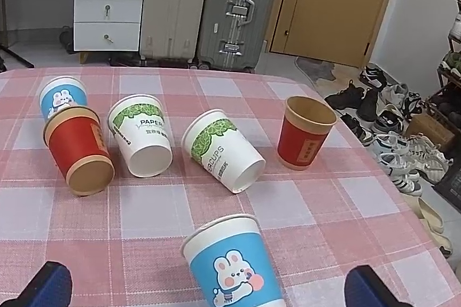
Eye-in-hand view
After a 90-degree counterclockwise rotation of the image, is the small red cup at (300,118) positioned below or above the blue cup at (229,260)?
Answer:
above
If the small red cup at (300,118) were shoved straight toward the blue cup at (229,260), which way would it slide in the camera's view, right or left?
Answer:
left
